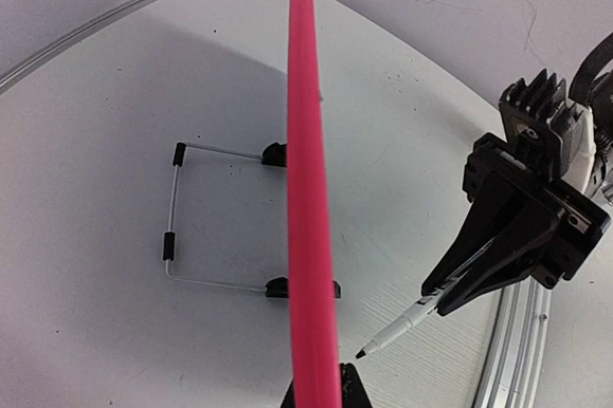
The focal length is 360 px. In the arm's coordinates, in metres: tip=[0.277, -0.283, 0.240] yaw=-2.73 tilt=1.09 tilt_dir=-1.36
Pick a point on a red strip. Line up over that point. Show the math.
Red strip: pixel (311, 286)
Going straight down, the gripper lands at: (236, 395)
Gap right in the image: about -0.021 m (measured in the arm's xy plane; from this camera angle, the point appears right of the landing spot)
Gap up in the image: about 0.008 m
Image right, in the arm's axes = (cos(yaw), sin(yaw)) = (cos(-2.73), sin(-2.73)) = (-0.916, -0.400)
Image up, in the arm's axes = (-sin(yaw), cos(yaw)) = (0.400, -0.916)
Move = gap right * image right + gap up * image up = -0.021 * (-0.916, -0.400) + 0.008 * (0.400, -0.916) = (0.022, 0.001) m
New position = tip + move = (0.277, -0.283) + (0.022, 0.001) = (0.299, -0.282) m
Distance to move = sqrt(0.022^2 + 0.001^2) = 0.022 m
Lined up before moving (within 0.02 m)? 0.022 >= 0.02, so no
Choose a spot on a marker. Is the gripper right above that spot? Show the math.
Marker: pixel (427, 304)
Going straight down, the gripper lands at: (236, 395)
Gap right in the image: about 0.076 m
Gap up in the image: about 0.044 m
Image right, in the arm's axes = (cos(yaw), sin(yaw)) = (cos(-2.73), sin(-2.73)) = (-0.916, -0.400)
Image up, in the arm's axes = (-sin(yaw), cos(yaw)) = (0.400, -0.916)
Move = gap right * image right + gap up * image up = 0.076 * (-0.916, -0.400) + 0.044 * (0.400, -0.916) = (-0.052, -0.071) m
New position = tip + move = (0.277, -0.283) + (-0.052, -0.071) = (0.225, -0.354) m
Distance to move = sqrt((-0.052)^2 + (-0.071)^2) = 0.088 m
Lined up (within 0.02 m)? 0.088 >= 0.02, so no
